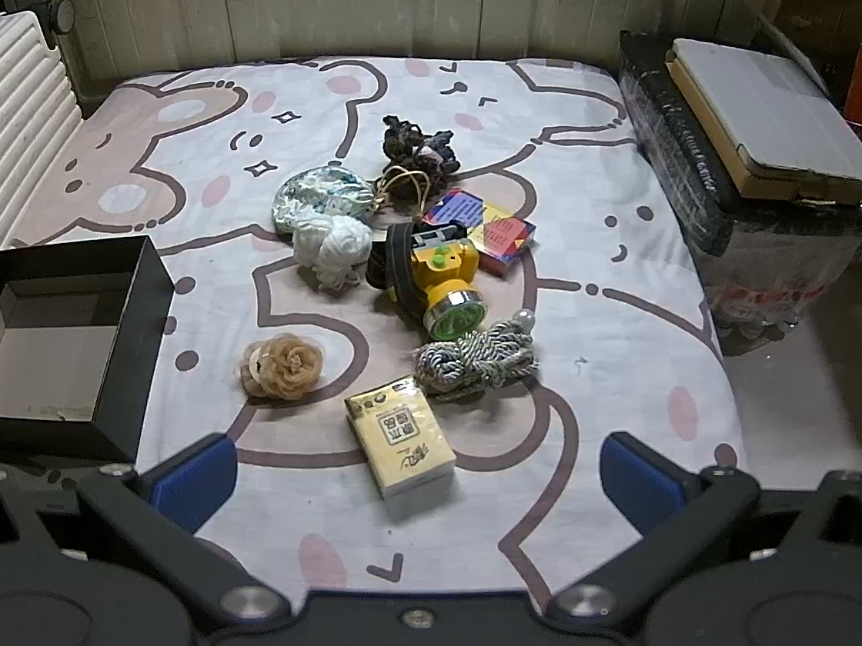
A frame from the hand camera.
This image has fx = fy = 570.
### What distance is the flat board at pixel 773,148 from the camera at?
~18.1 inches

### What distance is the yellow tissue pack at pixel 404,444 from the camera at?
~14.9 inches

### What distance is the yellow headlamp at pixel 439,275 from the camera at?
~17.4 inches

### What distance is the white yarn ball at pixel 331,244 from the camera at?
~18.3 inches

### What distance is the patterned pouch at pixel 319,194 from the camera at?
~20.3 inches

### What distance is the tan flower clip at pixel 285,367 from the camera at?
~16.2 inches

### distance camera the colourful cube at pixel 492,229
~20.3 inches

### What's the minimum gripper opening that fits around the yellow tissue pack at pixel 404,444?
~2.2 inches

